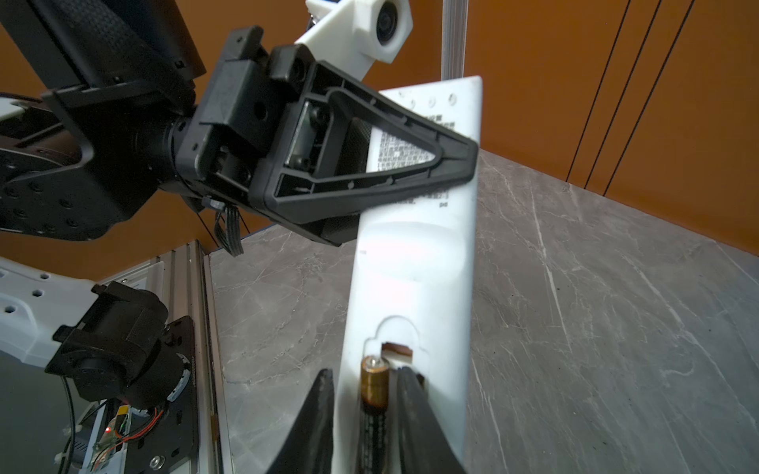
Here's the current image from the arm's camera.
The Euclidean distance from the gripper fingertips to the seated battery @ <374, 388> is 0.6 cm.
